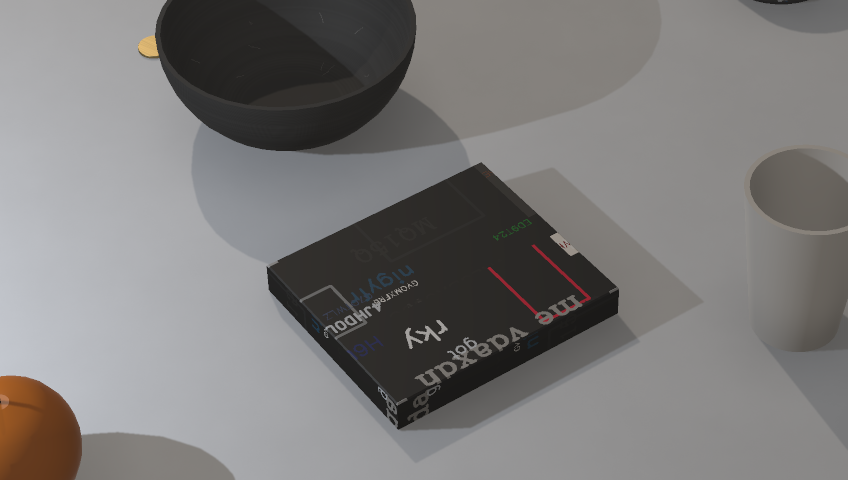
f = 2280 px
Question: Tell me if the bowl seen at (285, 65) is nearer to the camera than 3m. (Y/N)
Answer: Y

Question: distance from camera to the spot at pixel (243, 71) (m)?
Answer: 1.40m

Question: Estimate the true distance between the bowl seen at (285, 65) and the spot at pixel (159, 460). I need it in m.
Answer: 0.32m

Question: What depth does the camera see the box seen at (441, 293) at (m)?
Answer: 1.24m

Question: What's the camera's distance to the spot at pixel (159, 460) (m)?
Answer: 1.18m

